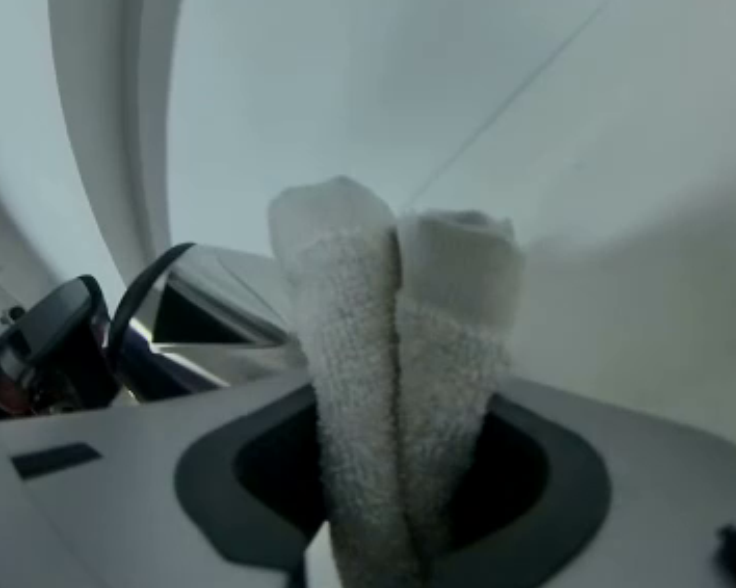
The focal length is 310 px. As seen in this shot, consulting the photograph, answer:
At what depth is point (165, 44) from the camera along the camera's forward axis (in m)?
0.398

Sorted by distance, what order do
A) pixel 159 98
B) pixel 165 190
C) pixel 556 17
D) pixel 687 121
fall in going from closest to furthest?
pixel 687 121, pixel 556 17, pixel 159 98, pixel 165 190

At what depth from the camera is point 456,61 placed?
326 millimetres

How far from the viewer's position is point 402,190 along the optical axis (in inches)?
21.77

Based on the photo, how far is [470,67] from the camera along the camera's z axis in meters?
0.328

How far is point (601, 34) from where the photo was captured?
20.5cm

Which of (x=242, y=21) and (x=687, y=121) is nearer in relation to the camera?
(x=687, y=121)

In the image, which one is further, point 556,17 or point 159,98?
point 159,98

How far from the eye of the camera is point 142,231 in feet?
3.423

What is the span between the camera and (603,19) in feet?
0.664

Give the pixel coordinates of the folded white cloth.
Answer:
[408, 360]

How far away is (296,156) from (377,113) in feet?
0.645

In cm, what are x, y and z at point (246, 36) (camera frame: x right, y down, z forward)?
(-20.1, -37.8, 36.1)

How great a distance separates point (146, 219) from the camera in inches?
37.60

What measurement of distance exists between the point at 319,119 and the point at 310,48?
122mm

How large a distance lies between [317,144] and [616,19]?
48.6cm

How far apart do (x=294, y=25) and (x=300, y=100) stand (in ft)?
0.406

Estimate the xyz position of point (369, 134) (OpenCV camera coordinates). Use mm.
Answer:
(-2, -259, 466)
